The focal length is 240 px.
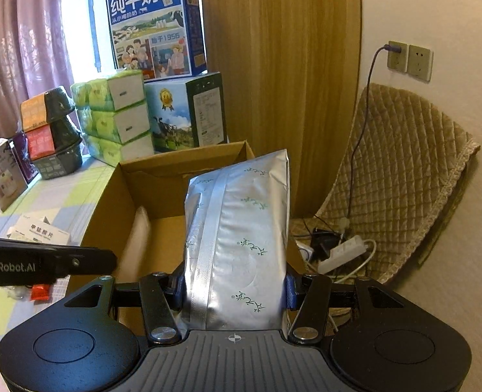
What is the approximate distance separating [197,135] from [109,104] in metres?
0.224

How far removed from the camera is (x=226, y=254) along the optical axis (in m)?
0.116

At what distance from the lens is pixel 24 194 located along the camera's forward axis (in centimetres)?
54.0

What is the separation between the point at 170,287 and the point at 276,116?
722mm

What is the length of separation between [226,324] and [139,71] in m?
0.570

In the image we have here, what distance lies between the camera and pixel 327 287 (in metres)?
0.084

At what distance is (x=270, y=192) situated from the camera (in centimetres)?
14.3

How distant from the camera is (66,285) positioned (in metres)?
0.315

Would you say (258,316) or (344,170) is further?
(344,170)

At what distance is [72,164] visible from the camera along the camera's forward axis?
1.955 ft

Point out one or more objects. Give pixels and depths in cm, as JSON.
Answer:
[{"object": "silver foil pouch", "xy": [237, 240], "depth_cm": 12.1}]

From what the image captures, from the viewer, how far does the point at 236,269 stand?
0.364 ft

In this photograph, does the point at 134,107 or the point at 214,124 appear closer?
the point at 134,107

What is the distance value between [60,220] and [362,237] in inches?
32.52

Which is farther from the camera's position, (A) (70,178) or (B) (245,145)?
(A) (70,178)

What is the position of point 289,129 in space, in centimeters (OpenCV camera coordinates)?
(16.0, -22.0, 77.7)

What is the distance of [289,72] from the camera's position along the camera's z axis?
66.2cm

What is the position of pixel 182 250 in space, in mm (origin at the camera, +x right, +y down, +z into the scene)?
(-94, 87, 374)
